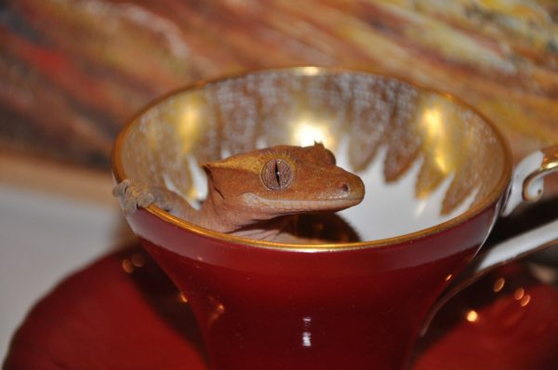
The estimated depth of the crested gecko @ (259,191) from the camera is 22.1 cm.
